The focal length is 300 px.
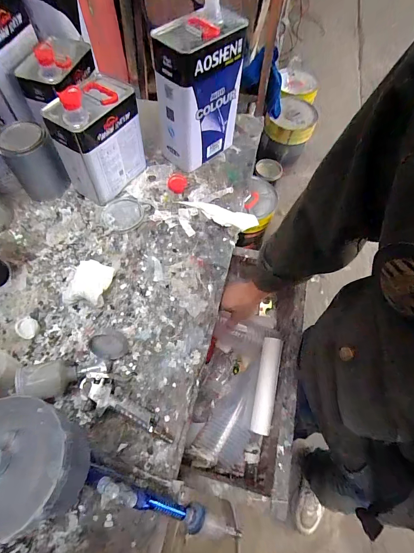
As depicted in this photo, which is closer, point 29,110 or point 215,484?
point 215,484

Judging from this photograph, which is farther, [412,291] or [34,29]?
[34,29]

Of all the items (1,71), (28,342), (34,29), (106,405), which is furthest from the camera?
(34,29)

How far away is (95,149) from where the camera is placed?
0.57 metres

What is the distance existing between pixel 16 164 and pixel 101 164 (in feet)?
0.60

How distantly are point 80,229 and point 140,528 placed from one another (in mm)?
544

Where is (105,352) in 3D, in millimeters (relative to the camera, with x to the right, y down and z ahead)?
(-175, 129, 500)

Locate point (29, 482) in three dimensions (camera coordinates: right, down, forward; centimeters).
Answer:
(-13.8, 16.0, 22.2)

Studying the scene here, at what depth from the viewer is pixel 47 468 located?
0.23 meters

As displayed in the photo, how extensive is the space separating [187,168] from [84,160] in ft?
0.85

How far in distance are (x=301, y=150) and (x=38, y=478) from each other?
5.763ft

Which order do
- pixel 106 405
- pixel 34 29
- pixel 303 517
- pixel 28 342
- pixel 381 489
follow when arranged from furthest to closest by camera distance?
pixel 303 517
pixel 34 29
pixel 28 342
pixel 106 405
pixel 381 489

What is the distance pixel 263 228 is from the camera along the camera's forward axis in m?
1.31

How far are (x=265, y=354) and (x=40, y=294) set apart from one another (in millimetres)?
472

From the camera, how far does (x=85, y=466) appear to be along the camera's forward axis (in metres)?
0.29

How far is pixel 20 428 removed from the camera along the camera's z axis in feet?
0.80

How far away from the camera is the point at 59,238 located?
2.063 feet

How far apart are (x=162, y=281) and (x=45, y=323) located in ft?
0.76

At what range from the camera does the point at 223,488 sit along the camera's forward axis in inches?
19.53

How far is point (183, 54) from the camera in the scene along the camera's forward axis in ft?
1.73

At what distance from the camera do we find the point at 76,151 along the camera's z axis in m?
0.56

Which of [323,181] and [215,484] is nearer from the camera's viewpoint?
[323,181]

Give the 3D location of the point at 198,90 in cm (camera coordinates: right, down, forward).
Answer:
(-1.9, -36.4, 59.8)
